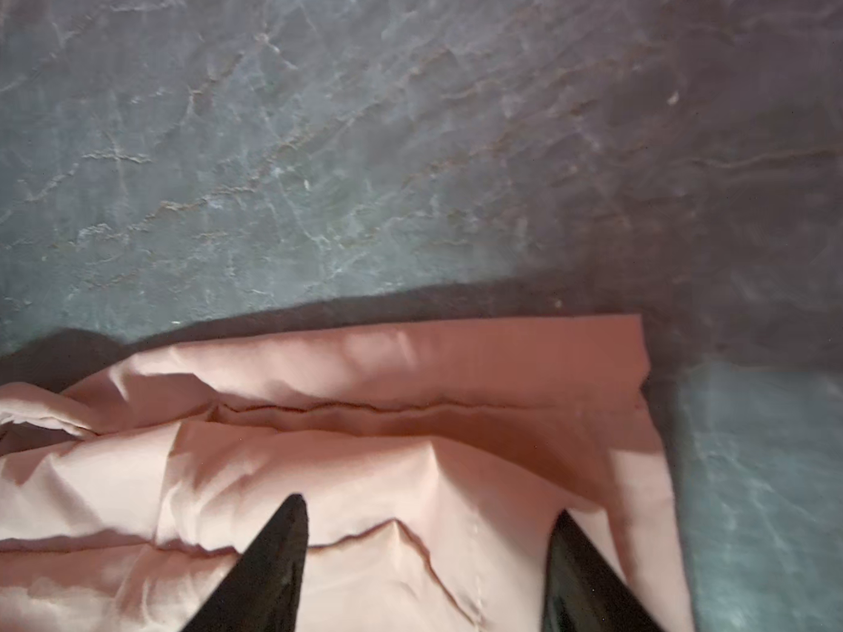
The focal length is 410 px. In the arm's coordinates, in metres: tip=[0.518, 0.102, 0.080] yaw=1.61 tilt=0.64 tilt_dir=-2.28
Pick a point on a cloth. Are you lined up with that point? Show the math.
Cloth: at (62, 530)
Spot straight below the gripper: (447, 476)
Offset right in the picture ≈ -0.227 m
Offset up in the picture ≈ -0.078 m
Picture right, in the arm's axes = (cos(yaw), sin(yaw)) = (cos(1.61), sin(1.61)) = (-0.039, 0.999)
Picture up, in the arm's axes = (-sin(yaw), cos(yaw)) = (-0.999, -0.039)
Move = offset right * picture right + offset up * picture up = -0.227 * (-0.039, 0.999) + (-0.078) * (-0.999, -0.039) = (0.087, -0.224) m
Goal = tip + move = (0.518, 0.102) + (0.087, -0.224) = (0.605, -0.122) m
Length of the move = sqrt(0.087^2 + (-0.224)^2) = 0.240 m
Lined up (within 0.02 m)? 0.240 >= 0.02, so no
